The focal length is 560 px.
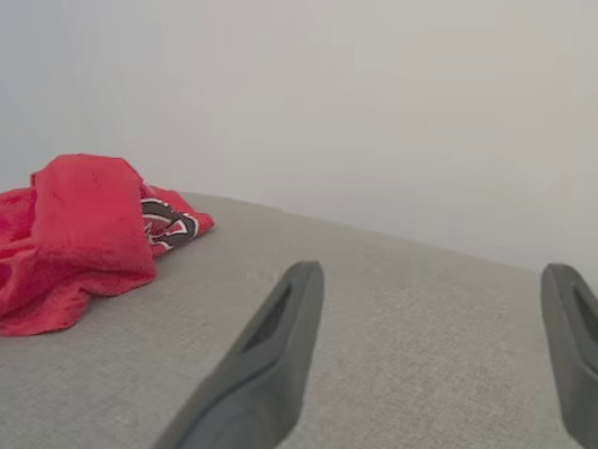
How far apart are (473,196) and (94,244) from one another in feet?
1.399

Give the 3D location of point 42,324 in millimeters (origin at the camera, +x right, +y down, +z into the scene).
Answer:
(-168, 67, 417)

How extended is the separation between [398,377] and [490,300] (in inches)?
4.52

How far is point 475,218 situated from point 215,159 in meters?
0.443

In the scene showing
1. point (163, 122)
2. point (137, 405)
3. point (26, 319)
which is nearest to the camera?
point (137, 405)

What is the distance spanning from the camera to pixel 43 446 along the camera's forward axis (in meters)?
0.320

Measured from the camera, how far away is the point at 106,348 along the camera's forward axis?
1.280ft

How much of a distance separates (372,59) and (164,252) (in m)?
0.346

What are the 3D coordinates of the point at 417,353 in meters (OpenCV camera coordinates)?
(0.072, 0.079, 0.334)

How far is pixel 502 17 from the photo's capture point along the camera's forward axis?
55.9 centimetres

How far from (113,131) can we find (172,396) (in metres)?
0.805

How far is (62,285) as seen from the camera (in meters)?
0.429

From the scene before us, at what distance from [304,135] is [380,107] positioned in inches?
5.38

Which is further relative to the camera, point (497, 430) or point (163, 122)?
point (163, 122)

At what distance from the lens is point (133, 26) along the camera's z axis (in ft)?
3.071

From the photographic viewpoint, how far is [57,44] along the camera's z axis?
1.023 m

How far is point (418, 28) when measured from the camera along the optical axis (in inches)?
24.66

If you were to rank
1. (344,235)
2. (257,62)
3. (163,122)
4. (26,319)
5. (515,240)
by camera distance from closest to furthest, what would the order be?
(26,319) < (344,235) < (515,240) < (257,62) < (163,122)

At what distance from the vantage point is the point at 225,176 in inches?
36.61

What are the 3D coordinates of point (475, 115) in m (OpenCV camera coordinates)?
(0.203, -0.128, 0.620)

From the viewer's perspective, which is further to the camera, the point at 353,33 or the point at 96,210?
the point at 353,33

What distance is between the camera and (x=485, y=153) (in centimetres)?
62.9

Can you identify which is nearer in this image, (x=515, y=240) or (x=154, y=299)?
(x=154, y=299)
